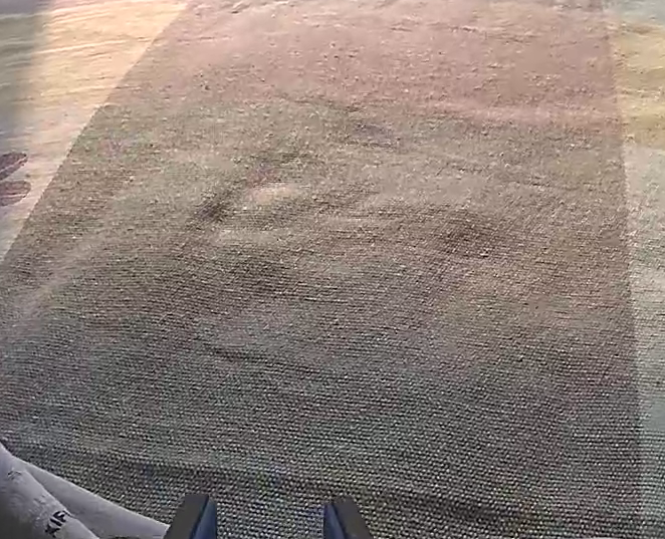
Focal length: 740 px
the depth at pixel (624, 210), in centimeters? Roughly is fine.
28 centimeters
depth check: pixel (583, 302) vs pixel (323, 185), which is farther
Pixel (323, 185)
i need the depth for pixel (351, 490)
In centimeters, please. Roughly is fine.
20 centimeters
